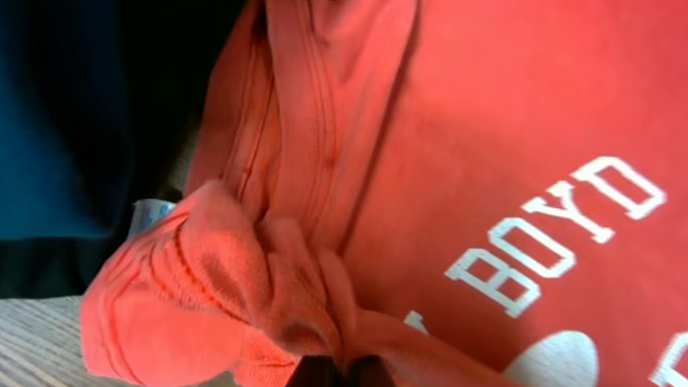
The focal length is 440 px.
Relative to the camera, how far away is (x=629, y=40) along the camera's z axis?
194 mm

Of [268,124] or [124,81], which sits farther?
[268,124]

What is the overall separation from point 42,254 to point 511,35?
8.23 inches

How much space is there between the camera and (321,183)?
0.596 ft

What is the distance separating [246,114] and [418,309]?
0.113 meters

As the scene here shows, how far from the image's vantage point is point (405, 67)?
0.618 ft

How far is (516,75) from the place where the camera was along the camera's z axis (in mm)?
193

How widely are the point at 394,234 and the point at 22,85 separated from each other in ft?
0.476

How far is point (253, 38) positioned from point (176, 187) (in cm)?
6.9

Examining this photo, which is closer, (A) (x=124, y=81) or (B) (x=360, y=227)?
(A) (x=124, y=81)

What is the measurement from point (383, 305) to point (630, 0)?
6.86 inches

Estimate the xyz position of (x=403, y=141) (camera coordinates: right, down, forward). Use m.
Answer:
(0.026, -0.023, 0.192)

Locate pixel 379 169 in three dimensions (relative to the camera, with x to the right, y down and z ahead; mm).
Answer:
(16, -10, 191)

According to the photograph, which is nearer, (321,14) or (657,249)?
(321,14)

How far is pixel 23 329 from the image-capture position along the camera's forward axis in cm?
18.1

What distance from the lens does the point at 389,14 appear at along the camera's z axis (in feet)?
0.591

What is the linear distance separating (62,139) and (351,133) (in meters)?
0.112

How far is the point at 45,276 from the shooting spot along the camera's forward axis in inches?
6.50

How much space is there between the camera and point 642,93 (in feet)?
0.643

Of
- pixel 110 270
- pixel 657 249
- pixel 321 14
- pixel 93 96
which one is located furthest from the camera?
pixel 657 249

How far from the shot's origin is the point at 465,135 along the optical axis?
0.194 metres

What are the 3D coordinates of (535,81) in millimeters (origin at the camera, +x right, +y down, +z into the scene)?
(85, -50, 193)

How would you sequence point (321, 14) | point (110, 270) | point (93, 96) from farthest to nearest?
point (321, 14)
point (110, 270)
point (93, 96)
